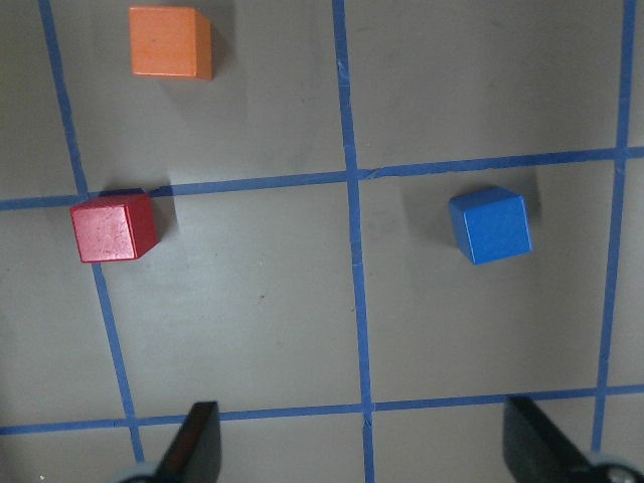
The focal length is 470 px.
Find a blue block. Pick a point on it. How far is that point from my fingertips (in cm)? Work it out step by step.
Where the fingertips would meet: pixel (358, 410), depth ≈ 16.0 cm
Blue block: pixel (488, 216), depth ≈ 37.5 cm
Forward = object depth - fingertip depth = 37.5 - 16.0 = 21.5 cm
Right of the fingertips ≈ 12.0 cm
Down from the fingertips ≈ -7.7 cm
Total distance = sqrt(forward^2 + right^2 + down^2) = sqrt(21.5^2 + 12.0^2 + (-7.7)^2) = 25.8 cm
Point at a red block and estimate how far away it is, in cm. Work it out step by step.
Position in the image: (115, 230)
Edge pixels: (109, 197), (120, 260)
Apparent size = sqrt((120 - 109)^2 + (260 - 197)^2) = 64 px
True size ≈ 5.6 cm
Depth = focal length * true size / apparent size = 470 * 5.6 / 64 = 41.1 cm
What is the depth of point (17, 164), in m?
0.419
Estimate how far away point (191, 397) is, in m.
0.479
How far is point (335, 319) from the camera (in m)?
0.454
